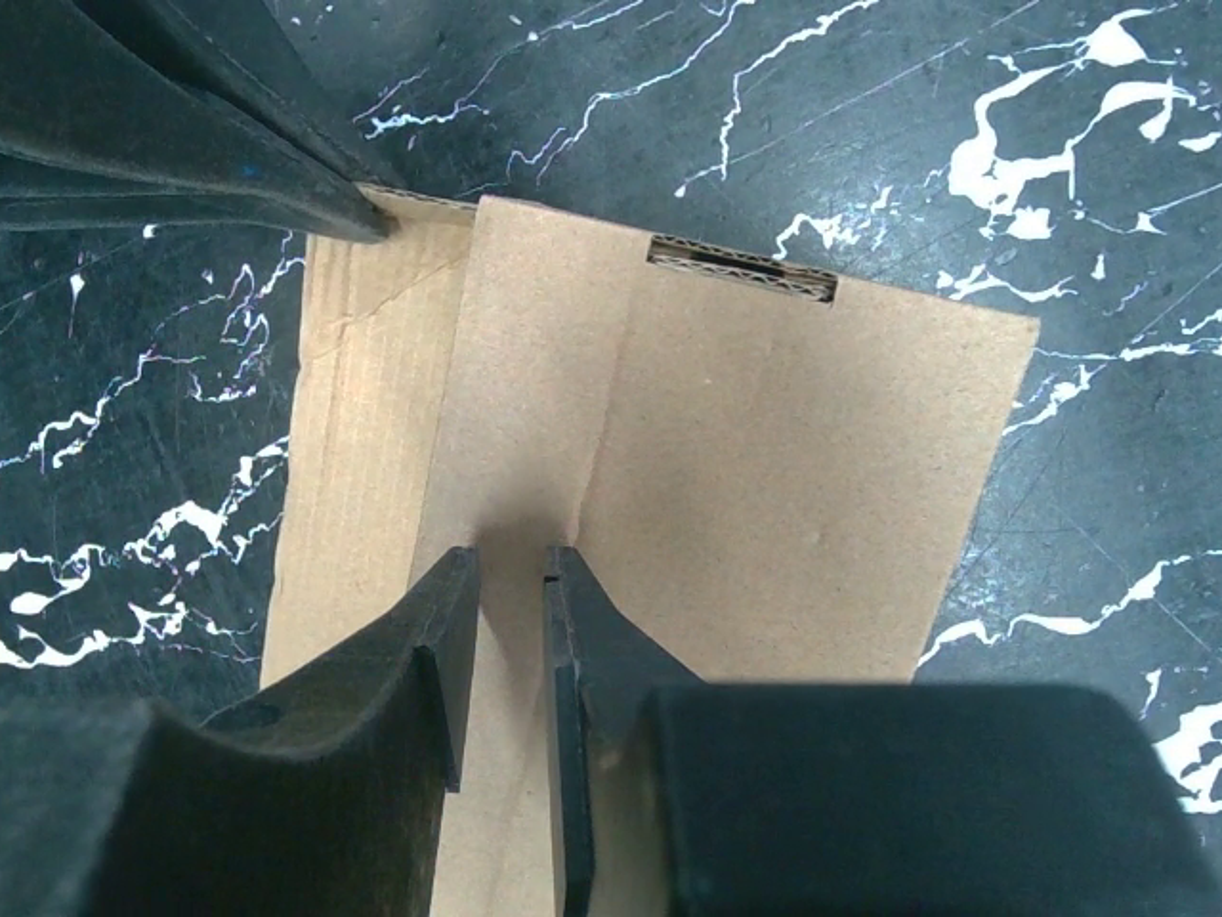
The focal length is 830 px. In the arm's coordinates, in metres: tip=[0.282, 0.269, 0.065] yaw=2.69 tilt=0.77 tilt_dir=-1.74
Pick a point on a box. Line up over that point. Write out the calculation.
Box: at (707, 411)
Going straight down, the gripper lands at: (510, 561)
Error right in the image: about 0.036 m
Error up in the image: about 0.027 m
Image right, in the arm's axes = (cos(yaw), sin(yaw)) = (cos(2.69), sin(2.69)) = (-0.900, 0.436)
Image up, in the arm's axes = (-sin(yaw), cos(yaw)) = (-0.436, -0.900)
Move = error right * image right + error up * image up = 0.036 * (-0.900, 0.436) + 0.027 * (-0.436, -0.900) = (-0.044, -0.009) m
New position = tip + move = (0.282, 0.269) + (-0.044, -0.009) = (0.238, 0.260) m
Distance to move = sqrt((-0.044)^2 + (-0.009)^2) = 0.045 m
Lined up already (within 0.02 m)? 0.045 >= 0.02, so no
